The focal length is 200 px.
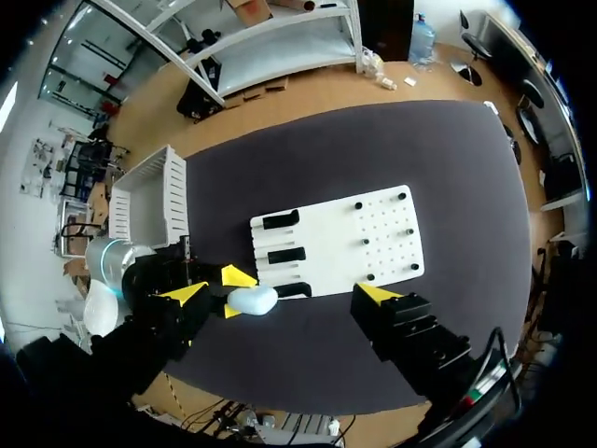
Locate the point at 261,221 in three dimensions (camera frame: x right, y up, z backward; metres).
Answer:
(-0.047, -0.007, -0.364)

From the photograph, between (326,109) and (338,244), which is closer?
(338,244)

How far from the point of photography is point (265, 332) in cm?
34.4

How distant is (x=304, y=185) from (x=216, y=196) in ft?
0.637

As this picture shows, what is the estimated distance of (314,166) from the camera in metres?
0.355

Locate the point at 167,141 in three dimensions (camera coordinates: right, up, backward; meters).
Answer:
(-1.191, 0.762, -1.604)

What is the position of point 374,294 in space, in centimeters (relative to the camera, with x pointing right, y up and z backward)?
(4.2, -3.7, -8.4)

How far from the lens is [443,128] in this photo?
11.12 inches

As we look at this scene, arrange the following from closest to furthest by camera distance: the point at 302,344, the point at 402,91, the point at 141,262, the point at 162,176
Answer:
the point at 141,262 → the point at 302,344 → the point at 162,176 → the point at 402,91

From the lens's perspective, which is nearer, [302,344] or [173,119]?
[302,344]

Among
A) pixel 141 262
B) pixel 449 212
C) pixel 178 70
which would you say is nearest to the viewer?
pixel 141 262

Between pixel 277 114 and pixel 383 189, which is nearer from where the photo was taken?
pixel 383 189

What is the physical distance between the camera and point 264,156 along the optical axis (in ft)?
1.277

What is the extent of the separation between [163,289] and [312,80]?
1.531 m

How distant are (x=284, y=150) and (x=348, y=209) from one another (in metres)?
0.170

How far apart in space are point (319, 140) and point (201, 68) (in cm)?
149.3

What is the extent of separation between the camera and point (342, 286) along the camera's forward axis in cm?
30.9

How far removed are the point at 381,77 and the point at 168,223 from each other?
60.29 inches

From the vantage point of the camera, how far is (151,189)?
499mm

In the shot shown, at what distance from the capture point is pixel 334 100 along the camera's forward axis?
1.133 meters

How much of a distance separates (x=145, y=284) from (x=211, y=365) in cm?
34.9

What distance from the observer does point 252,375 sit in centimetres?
33.7

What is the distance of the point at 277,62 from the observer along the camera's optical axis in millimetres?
1160
